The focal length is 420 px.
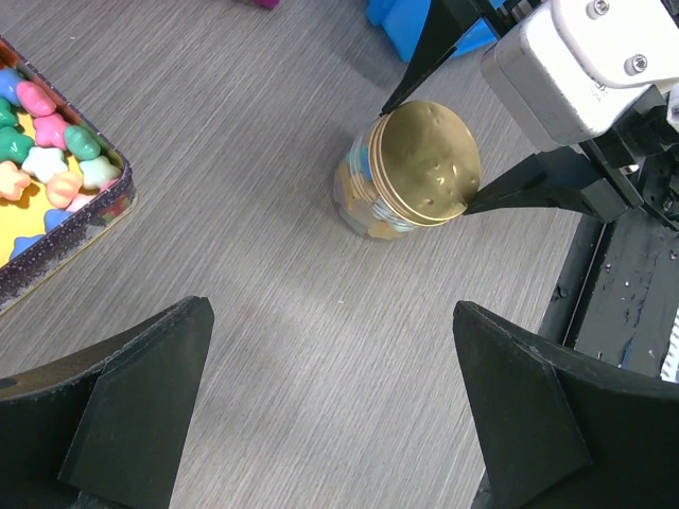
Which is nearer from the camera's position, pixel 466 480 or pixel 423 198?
pixel 423 198

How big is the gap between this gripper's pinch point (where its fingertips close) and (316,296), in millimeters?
163

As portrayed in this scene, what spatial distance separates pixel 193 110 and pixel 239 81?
0.044 metres

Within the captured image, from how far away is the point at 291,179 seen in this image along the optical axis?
12.64 inches

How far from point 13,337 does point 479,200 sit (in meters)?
0.299

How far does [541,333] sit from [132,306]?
13.71 inches

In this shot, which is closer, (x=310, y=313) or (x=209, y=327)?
(x=209, y=327)

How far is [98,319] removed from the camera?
0.857 feet

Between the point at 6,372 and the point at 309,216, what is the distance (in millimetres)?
213

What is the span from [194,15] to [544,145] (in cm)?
29.5

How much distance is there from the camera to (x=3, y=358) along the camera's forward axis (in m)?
0.241

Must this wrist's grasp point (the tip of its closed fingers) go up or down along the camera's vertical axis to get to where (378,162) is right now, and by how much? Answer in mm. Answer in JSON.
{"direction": "up", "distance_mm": 77}

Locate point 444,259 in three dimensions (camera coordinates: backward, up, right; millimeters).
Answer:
(-355, -2, 88)

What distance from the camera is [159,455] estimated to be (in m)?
0.106

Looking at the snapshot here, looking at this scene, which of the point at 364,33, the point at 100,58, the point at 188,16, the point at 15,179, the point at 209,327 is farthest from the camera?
the point at 364,33

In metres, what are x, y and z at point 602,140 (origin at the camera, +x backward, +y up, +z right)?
(-0.180, 0.051, 0.114)

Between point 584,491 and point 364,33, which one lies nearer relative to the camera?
point 584,491

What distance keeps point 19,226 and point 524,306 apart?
1.276ft

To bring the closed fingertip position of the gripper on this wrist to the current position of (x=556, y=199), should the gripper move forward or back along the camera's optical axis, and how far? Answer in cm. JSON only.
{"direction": "forward", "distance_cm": 7.5}

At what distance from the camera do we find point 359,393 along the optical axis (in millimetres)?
310

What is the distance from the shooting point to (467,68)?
403mm

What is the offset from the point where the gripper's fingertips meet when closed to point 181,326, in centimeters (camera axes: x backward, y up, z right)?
(2.9, -0.2, -4.3)

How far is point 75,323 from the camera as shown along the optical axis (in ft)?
0.842

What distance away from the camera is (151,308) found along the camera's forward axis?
27.3 cm

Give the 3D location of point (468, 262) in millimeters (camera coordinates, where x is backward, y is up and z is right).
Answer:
(-363, -5, 112)

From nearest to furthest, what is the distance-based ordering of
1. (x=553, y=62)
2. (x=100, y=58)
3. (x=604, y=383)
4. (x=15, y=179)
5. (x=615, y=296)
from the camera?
(x=604, y=383), (x=553, y=62), (x=15, y=179), (x=100, y=58), (x=615, y=296)

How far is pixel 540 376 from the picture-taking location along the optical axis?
0.085 m
